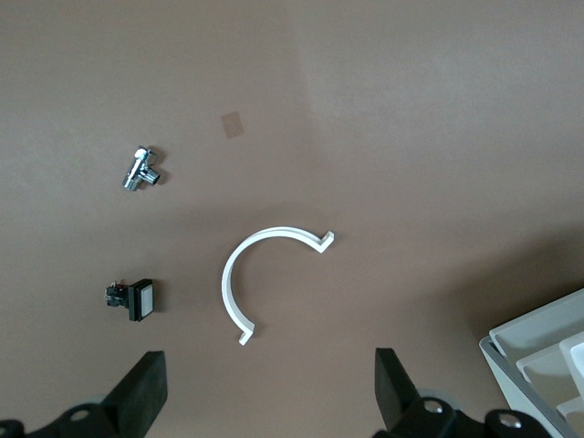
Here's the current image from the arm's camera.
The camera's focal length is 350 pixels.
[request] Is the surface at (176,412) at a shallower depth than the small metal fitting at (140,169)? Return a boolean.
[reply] False
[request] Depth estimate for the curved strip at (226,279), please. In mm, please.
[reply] Around 476 millimeters.
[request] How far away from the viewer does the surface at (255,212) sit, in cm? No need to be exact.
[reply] Looks like 47 centimeters.
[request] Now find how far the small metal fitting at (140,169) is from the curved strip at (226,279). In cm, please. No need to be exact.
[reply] Estimated: 18 centimeters.
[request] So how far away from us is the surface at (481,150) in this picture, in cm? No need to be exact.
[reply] Estimated at 45 centimeters.
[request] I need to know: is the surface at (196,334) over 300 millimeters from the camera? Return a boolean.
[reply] True
